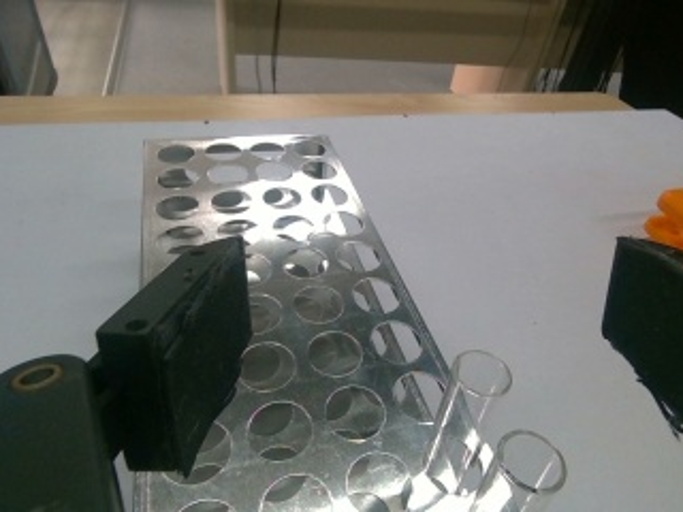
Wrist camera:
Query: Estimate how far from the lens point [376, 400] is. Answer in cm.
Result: Its depth is about 15.0 cm.
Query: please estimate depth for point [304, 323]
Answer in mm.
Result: Approximately 171 mm.
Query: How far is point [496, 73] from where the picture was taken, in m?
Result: It's about 1.742 m away.
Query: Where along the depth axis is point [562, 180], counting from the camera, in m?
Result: Close to 0.422 m.
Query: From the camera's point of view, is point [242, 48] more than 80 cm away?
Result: Yes.
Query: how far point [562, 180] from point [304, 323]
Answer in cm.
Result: approx 34.9 cm
